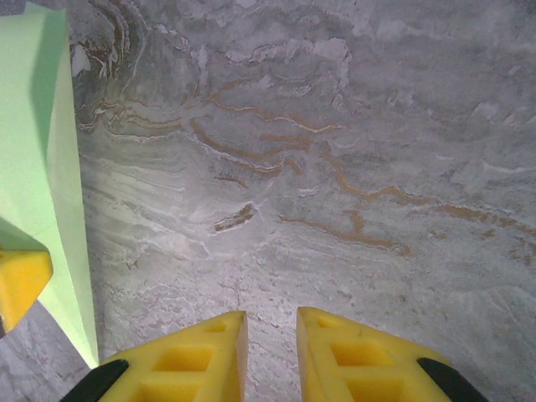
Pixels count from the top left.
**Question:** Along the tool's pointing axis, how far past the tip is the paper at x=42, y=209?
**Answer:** Approximately 3.2 in.

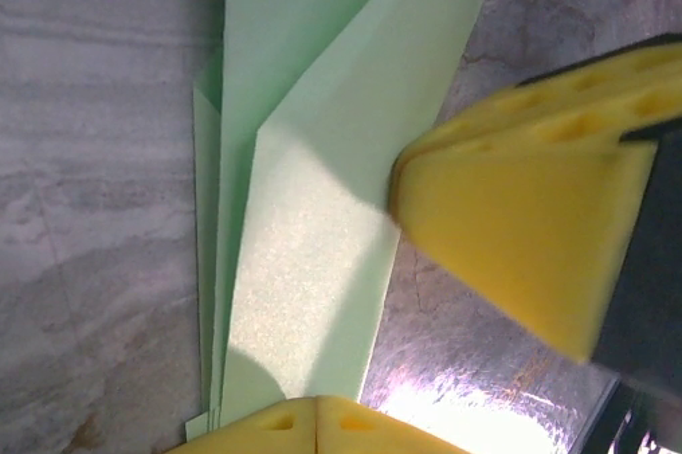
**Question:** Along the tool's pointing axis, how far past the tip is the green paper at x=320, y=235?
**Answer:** Approximately 0.4 in.

